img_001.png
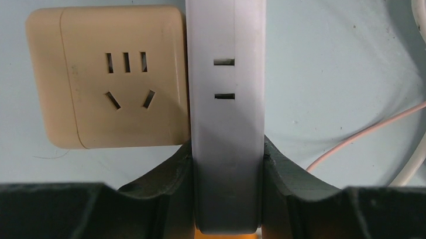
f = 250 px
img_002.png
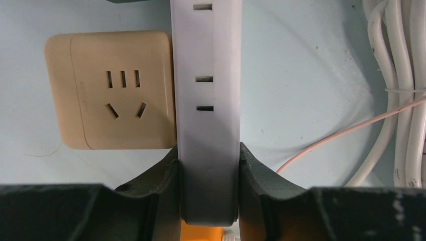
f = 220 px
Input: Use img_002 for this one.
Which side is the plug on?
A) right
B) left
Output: B) left
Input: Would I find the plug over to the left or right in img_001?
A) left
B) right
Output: A) left
